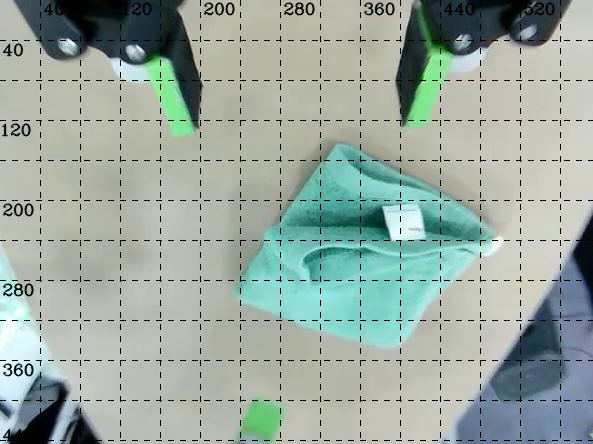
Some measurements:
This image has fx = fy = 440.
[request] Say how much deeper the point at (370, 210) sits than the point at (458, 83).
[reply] around 6.4 centimeters
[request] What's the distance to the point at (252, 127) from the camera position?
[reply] around 32.4 centimeters
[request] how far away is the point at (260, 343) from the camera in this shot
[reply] around 47.8 centimeters
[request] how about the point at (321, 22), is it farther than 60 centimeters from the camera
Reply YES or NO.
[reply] NO
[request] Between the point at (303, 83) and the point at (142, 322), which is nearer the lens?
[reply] the point at (303, 83)
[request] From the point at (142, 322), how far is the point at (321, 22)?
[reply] around 37.6 centimeters
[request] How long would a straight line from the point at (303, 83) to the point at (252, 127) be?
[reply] around 5.2 centimeters
